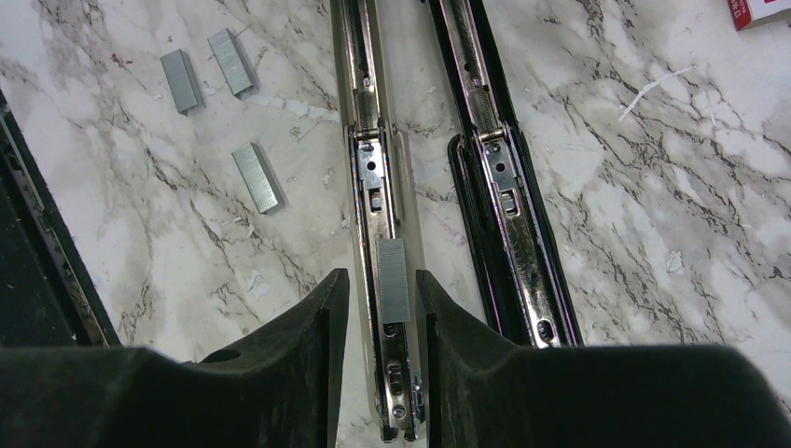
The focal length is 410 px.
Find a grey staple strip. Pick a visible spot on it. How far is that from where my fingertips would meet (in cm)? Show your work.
Where the fingertips would meet: at (383, 277), depth: about 14.9 cm
Grey staple strip: at (391, 256), depth: about 17.7 cm
Forward = object depth - fingertip depth = 17.7 - 14.9 = 2.8 cm
Right of the fingertips: about 0.2 cm
Down from the fingertips: about -0.6 cm
Straight-line distance = sqrt(forward^2 + right^2 + down^2) = sqrt(2.8^2 + 0.2^2 + (-0.6)^2) = 2.9 cm
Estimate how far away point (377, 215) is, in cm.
18.3
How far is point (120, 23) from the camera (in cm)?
23.2
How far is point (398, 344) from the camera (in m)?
0.176
